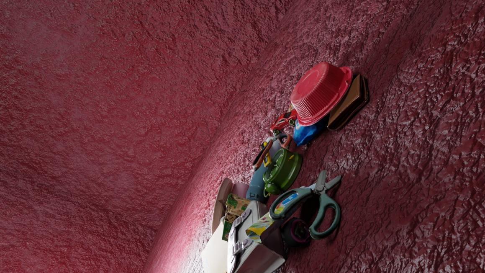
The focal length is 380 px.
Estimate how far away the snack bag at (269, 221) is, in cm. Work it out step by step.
Edges: (253, 240), (315, 183)
True size across the view: about 18.4 cm
Apparent size = sqrt((315 - 253)^2 + (240 - 183)^2) = 84 px
Depth = focal length * true size / apparent size = 380 * 18.4 / 84 = 83.2 cm
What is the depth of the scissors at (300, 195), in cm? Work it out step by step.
Edges: (269, 210), (340, 210)
True size across the view: about 14.4 cm
Apparent size = 340 - 269 = 71 px
Depth = focal length * true size / apparent size = 380 * 14.4 / 71 = 77.1 cm
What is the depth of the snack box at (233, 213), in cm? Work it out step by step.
Edges: (245, 198), (222, 239)
True size across the view: about 13.6 cm
Apparent size = sqrt((245 - 222)^2 + (239 - 198)^2) = 47 px
Depth = focal length * true size / apparent size = 380 * 13.6 / 47 = 110.0 cm
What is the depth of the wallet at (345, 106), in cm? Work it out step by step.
Edges: (365, 78), (330, 130)
True size across the view: about 14.9 cm
Apparent size = sqrt((365 - 330)^2 + (130 - 78)^2) = 63 px
Depth = focal length * true size / apparent size = 380 * 14.9 / 63 = 89.9 cm
